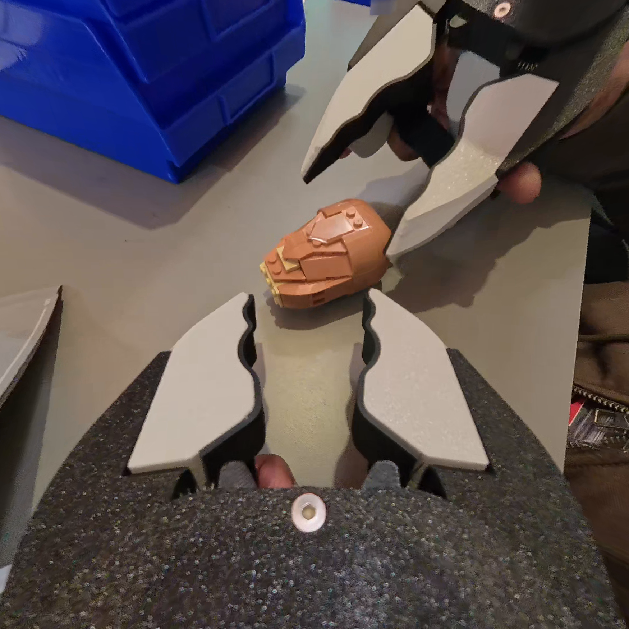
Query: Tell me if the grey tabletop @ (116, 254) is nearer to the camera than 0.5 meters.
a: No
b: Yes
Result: b
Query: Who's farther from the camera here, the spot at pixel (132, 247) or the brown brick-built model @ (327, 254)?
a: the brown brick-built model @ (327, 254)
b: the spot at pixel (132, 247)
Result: b
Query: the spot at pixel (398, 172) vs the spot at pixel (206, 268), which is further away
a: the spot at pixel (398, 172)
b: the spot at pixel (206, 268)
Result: a
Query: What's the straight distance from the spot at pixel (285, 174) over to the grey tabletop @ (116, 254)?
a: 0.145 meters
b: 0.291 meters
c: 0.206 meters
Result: a
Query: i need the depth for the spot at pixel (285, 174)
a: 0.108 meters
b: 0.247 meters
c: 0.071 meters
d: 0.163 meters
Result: b
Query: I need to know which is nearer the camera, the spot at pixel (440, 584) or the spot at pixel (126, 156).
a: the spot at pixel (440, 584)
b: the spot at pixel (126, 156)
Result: a
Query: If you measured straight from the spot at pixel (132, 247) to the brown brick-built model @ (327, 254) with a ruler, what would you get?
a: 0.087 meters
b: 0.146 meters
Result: b
